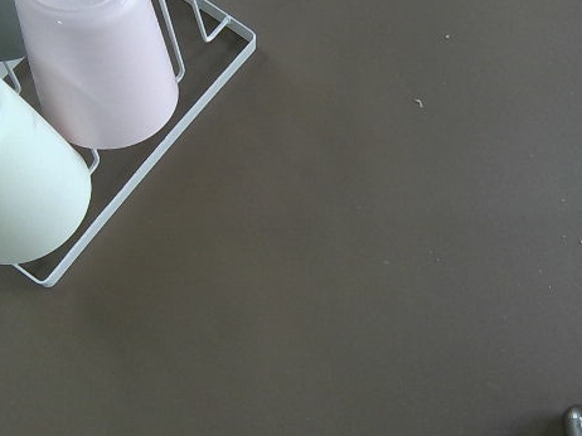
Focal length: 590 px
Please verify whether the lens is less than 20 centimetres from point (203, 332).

no

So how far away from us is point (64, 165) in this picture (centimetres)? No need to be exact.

28 centimetres

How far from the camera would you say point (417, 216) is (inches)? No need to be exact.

16 inches

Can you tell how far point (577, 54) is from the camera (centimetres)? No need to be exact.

46 centimetres

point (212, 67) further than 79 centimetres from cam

no

